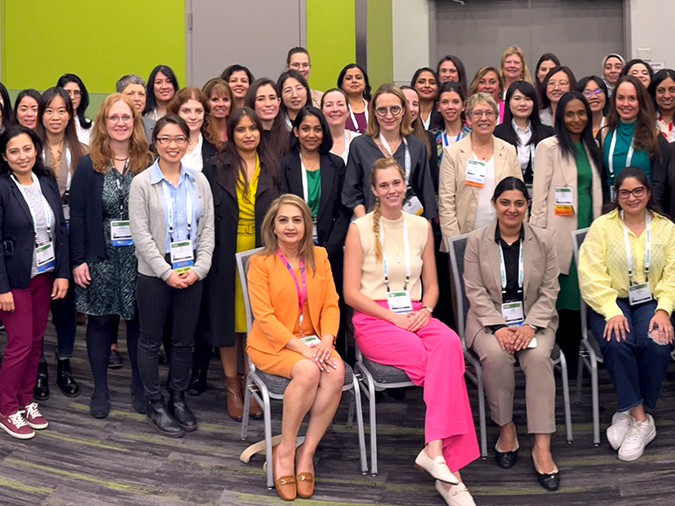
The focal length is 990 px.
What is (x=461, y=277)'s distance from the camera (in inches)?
161

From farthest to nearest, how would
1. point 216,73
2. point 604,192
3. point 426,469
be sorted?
1. point 216,73
2. point 604,192
3. point 426,469

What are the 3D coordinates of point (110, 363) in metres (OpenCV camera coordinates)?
(-1.10, 0.54, 5.02)

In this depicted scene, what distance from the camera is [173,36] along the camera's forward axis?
7.64m

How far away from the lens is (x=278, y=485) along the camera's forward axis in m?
3.62

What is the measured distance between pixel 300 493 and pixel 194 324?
0.91 m

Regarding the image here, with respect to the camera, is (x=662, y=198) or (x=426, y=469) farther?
(x=662, y=198)

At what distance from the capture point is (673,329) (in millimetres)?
4067

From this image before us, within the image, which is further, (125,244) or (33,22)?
(33,22)

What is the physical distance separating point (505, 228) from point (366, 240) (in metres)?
0.56

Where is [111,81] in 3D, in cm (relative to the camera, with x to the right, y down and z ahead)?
(-171, -131, 782)

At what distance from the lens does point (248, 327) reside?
12.7 ft

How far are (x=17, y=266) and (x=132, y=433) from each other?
2.70 ft

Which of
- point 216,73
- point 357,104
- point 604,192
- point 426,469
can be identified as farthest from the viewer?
point 216,73

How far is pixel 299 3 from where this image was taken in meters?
7.51

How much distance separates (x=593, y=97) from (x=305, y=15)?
3.28 m

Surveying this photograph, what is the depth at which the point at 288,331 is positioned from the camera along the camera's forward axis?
3790 millimetres

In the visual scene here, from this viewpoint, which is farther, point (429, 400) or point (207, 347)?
point (207, 347)

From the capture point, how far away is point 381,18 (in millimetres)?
8182

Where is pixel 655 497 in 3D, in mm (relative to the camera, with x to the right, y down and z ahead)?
(1149, 887, 3505)

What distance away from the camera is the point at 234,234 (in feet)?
14.0

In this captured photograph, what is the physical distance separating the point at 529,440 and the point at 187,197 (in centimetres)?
172

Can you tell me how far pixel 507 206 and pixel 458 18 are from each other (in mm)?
5117
